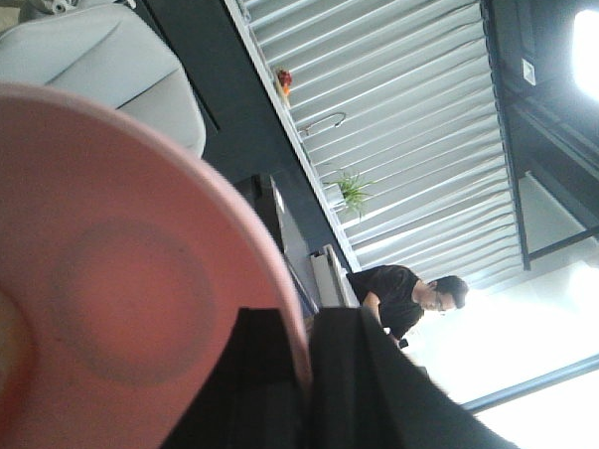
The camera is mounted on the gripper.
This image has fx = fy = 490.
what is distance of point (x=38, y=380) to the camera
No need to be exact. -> Close to 6 in.
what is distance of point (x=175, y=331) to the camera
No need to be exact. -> Close to 6 in.
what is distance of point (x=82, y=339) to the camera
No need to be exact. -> Close to 7 in.
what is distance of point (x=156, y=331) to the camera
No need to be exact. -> Close to 6 in.
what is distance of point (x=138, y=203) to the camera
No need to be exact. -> Close to 6 in.
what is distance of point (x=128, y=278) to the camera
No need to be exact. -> Close to 6 in.
